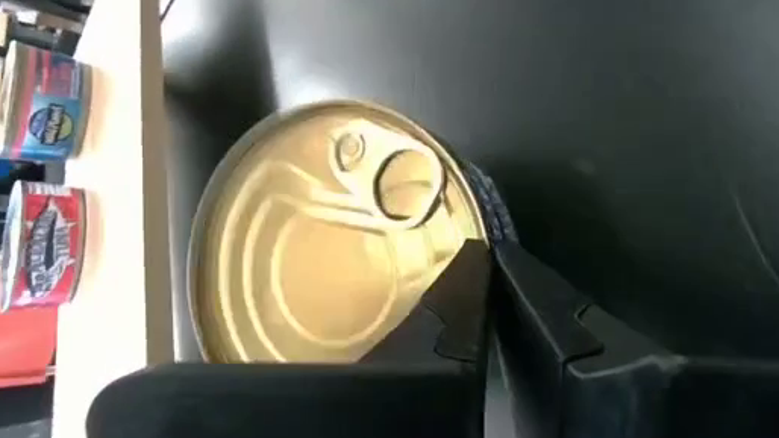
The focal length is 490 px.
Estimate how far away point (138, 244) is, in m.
0.24
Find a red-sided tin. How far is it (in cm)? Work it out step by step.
Location: (43, 246)
Opposite edges: (37, 305), (49, 183)
Size in pixels = sqrt((49 - 37)^2 + (305 - 183)^2) = 123 px
Actual size ≈ 8.0 cm
Distance = focal length * actual size / size in pixels = 490 * 8.0 / 123 = 31.9 cm
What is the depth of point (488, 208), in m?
0.12
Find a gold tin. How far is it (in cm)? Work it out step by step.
Location: (340, 215)
Opposite edges: (202, 347), (422, 130)
Size in pixels = sqrt((422 - 202)^2 + (347 - 130)^2) = 309 px
Actual size ≈ 8.0 cm
Distance = focal length * actual size / size in pixels = 490 * 8.0 / 309 = 12.7 cm
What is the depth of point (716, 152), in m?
0.10
